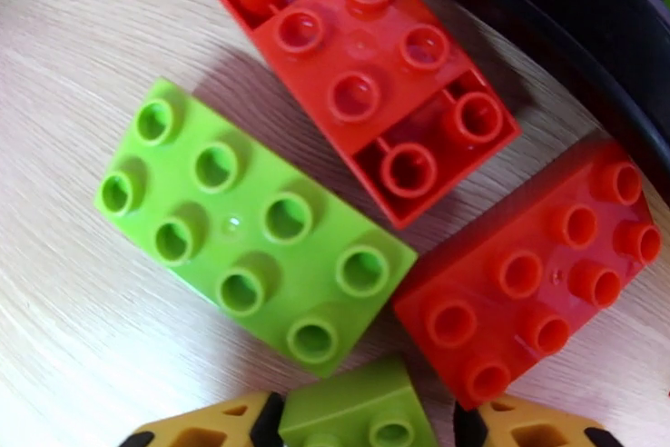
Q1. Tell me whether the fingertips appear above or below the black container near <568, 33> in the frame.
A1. below

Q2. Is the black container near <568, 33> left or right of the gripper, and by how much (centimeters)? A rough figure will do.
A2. 3 cm right

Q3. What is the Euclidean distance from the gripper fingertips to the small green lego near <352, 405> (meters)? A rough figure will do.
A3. around 0.02 m

